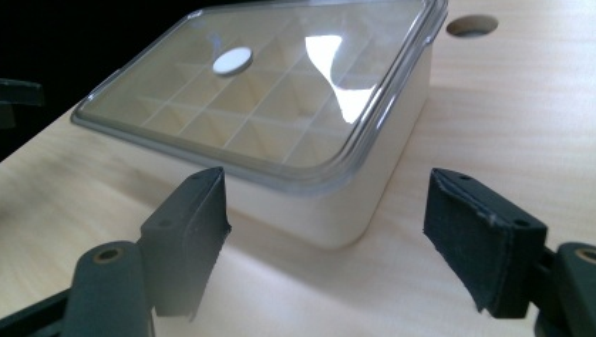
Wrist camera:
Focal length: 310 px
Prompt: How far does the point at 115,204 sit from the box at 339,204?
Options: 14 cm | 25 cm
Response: 25 cm

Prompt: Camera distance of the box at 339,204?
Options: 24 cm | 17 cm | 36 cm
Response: 17 cm

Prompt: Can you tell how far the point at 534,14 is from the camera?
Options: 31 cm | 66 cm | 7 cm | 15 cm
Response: 31 cm

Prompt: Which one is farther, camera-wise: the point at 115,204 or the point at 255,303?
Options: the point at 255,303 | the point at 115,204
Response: the point at 115,204

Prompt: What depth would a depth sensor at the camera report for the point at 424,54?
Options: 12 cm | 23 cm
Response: 23 cm

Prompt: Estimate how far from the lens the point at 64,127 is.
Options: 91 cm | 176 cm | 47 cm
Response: 47 cm

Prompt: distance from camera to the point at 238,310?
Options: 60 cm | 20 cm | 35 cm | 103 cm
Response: 20 cm

